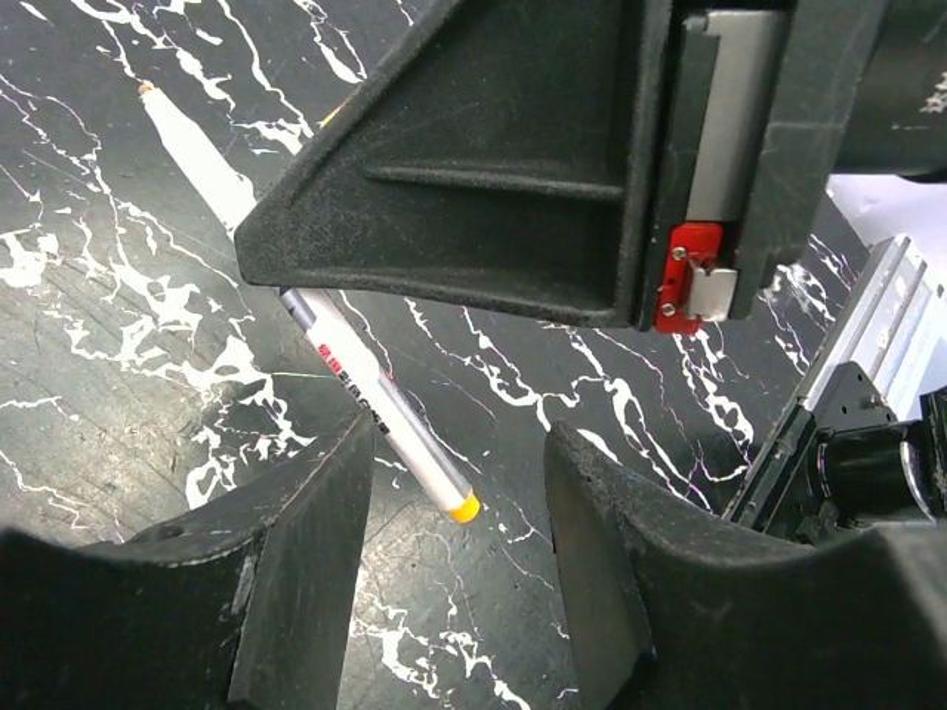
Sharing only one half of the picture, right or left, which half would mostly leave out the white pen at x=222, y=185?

right

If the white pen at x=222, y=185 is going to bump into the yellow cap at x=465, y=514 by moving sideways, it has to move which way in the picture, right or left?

right

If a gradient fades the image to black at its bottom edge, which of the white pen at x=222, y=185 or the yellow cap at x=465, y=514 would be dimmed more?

the yellow cap

